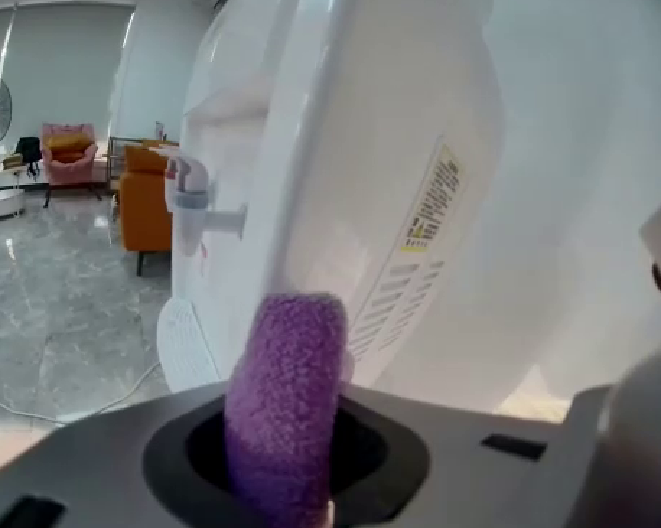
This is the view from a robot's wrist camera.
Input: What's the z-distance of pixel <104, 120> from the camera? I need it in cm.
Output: approximately 143 centimetres
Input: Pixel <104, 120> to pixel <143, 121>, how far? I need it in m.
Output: approximately 0.51 metres
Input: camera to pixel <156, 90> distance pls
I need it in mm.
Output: approximately 1659 millimetres
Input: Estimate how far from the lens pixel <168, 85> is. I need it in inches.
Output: approximately 68 inches
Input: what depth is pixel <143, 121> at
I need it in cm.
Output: approximately 174 centimetres
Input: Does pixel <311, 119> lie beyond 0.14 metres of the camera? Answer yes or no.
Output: no
